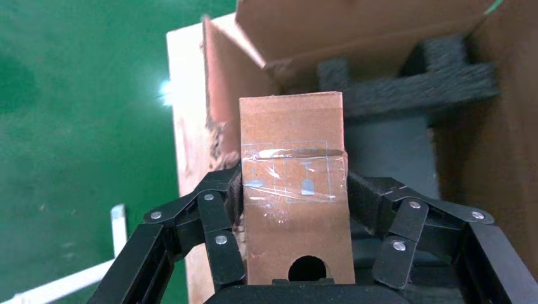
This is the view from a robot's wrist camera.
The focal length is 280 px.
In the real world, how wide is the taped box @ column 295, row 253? 5.2 centimetres or so.
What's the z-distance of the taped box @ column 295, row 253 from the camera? Looks like 13.7 centimetres.
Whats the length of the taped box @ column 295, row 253 Somewhere around 8.3 centimetres.
